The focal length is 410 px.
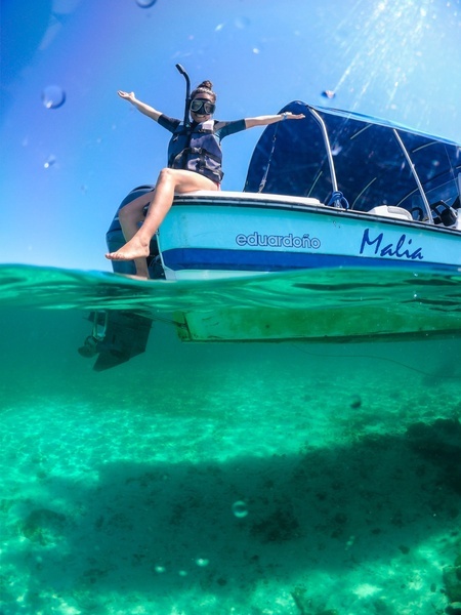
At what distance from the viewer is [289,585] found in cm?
541

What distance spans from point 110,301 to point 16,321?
61.5ft

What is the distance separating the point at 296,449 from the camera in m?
9.42

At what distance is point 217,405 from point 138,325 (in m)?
7.04

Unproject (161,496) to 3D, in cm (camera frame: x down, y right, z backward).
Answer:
(350, -128, -750)

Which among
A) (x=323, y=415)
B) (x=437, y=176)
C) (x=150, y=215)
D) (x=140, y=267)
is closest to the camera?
(x=150, y=215)

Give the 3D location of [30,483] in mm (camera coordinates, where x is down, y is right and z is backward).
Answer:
(3617, -4123, -8344)

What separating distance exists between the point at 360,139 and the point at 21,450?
11.1m

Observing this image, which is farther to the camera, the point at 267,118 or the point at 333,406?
the point at 333,406

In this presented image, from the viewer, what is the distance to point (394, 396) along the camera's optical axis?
56.0 feet

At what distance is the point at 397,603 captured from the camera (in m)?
5.11

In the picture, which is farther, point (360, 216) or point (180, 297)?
point (180, 297)

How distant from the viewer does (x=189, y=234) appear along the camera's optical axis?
533 cm

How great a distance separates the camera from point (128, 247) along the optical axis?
454 centimetres

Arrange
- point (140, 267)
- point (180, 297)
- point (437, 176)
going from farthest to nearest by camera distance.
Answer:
point (437, 176)
point (180, 297)
point (140, 267)

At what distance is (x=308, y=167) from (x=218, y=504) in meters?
7.33

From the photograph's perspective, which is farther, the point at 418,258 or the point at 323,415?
the point at 323,415

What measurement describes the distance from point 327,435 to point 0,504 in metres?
7.48

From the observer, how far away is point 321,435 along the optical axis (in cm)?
1073

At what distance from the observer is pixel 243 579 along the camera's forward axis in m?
5.54

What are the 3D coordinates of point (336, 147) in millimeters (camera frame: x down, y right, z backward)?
(-3566, 2358, -9016)

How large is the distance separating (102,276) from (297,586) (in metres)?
4.99

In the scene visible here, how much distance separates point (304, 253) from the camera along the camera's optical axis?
5.73m
